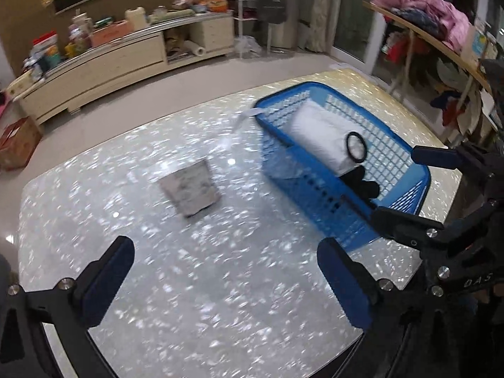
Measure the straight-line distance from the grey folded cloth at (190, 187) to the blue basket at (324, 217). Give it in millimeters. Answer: Best guess: 221mm.
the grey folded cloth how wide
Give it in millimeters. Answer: About 81mm across.
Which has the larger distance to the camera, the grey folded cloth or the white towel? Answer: The grey folded cloth is the farther one.
